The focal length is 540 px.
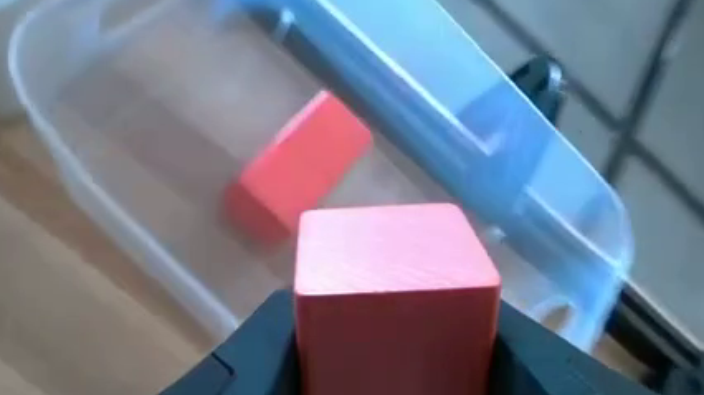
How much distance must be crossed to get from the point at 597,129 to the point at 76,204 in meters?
1.86

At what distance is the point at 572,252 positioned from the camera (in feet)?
0.83

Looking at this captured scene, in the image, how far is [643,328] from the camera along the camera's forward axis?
11.62 inches

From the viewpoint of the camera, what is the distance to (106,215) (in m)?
0.20

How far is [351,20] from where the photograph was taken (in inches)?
9.31

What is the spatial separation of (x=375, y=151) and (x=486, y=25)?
5.253 ft

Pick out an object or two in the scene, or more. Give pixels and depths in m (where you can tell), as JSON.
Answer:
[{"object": "clear bin", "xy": [137, 22]}, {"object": "red cube", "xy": [395, 321], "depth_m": 0.078}, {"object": "red block", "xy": [298, 166], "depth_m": 0.213}]

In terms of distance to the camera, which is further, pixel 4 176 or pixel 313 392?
pixel 4 176

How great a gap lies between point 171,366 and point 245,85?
129mm

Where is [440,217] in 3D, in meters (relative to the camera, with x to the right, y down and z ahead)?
(0.015, 0.004, 0.095)

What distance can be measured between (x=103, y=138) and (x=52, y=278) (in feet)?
0.20

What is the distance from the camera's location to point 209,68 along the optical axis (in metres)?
0.24

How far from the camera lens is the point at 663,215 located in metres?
1.81

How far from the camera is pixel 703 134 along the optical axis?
6.836 ft

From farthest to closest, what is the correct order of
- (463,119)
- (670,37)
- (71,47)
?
(670,37) → (463,119) → (71,47)

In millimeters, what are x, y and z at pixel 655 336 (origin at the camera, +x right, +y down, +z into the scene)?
(165, 76, 296)

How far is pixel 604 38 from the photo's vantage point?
1995 mm

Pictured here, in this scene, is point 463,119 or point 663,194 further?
point 663,194
